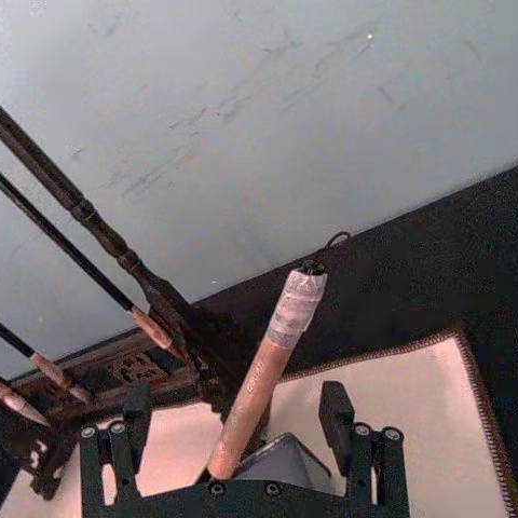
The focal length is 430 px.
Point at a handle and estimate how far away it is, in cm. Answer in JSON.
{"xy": [273, 345], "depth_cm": 17.7}
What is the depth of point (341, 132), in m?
0.366
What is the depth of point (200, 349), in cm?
29.0
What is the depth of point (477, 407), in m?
0.234
